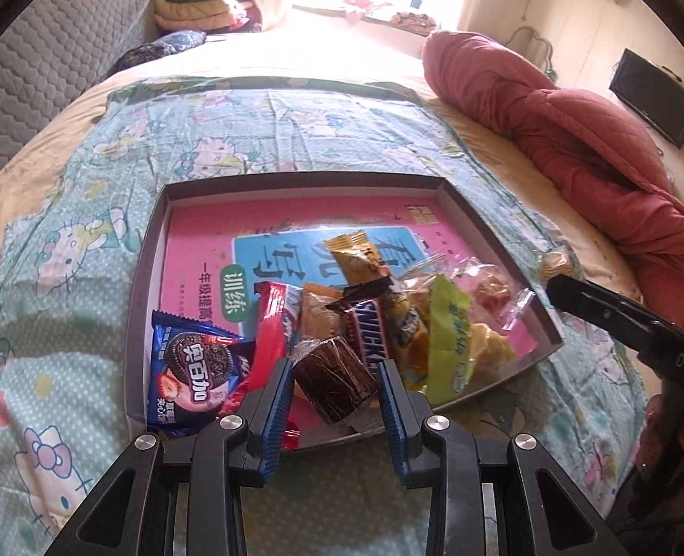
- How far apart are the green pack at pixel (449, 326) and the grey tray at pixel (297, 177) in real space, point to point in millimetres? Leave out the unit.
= 192
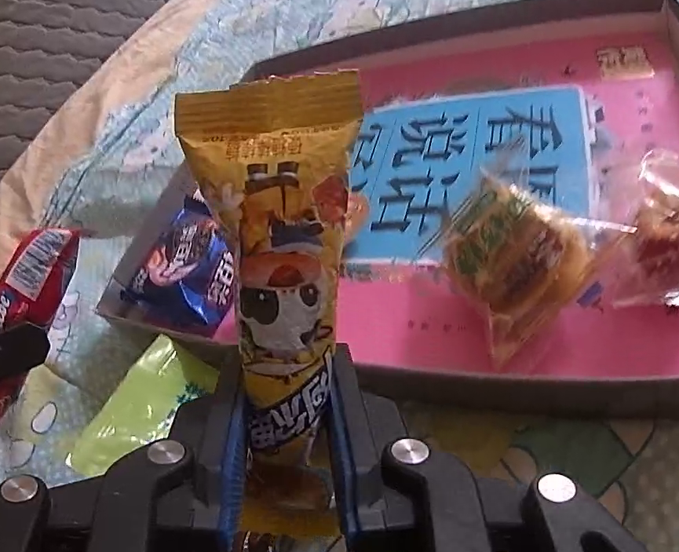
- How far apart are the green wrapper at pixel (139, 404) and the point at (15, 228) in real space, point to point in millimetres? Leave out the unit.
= 407
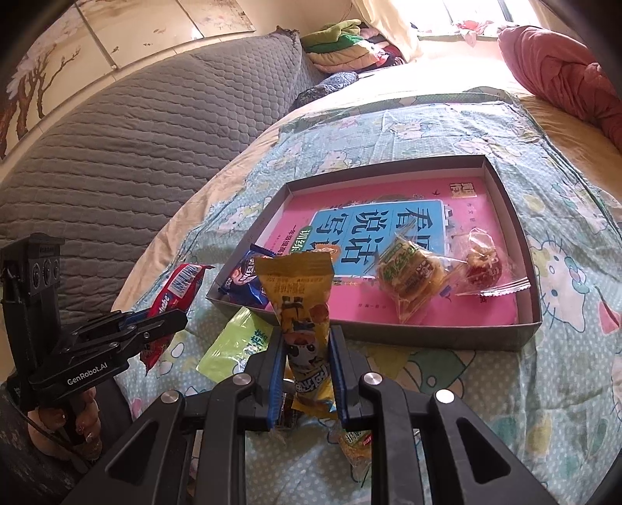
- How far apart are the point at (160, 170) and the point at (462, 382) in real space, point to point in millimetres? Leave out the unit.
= 814
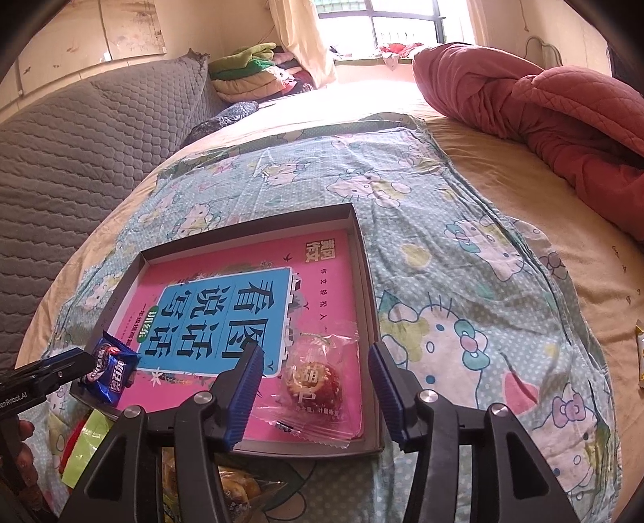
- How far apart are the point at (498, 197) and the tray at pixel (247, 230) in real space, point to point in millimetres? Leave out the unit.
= 335
